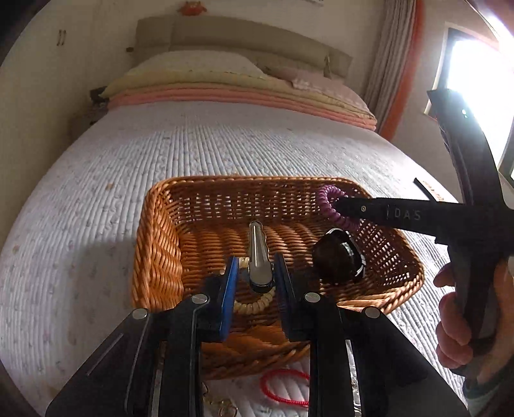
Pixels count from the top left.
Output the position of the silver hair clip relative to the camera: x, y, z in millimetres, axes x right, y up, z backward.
[0, -27, -128]
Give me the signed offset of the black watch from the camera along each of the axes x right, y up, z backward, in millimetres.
[78, -46, -176]
